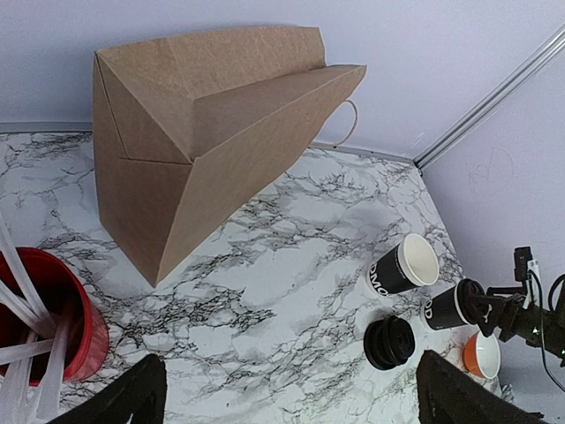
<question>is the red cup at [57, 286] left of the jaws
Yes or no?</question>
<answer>Yes.</answer>
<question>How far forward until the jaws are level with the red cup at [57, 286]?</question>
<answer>0.120 meters along the approach axis.</answer>
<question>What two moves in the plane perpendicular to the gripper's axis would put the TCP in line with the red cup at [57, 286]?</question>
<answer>You'd move 0.232 meters to the left and 0.073 meters down.</answer>
